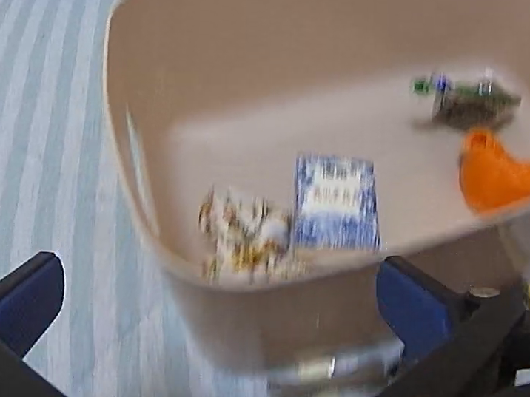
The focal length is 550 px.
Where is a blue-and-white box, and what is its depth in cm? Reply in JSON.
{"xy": [333, 205], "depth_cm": 29.2}
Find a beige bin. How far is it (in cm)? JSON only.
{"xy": [333, 9], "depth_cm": 33.6}
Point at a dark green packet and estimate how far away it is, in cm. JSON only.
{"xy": [466, 98], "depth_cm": 31.7}
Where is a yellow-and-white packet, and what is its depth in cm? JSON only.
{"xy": [244, 231], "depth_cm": 29.0}
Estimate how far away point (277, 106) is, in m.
0.367
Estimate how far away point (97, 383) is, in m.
0.244
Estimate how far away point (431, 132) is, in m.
0.350
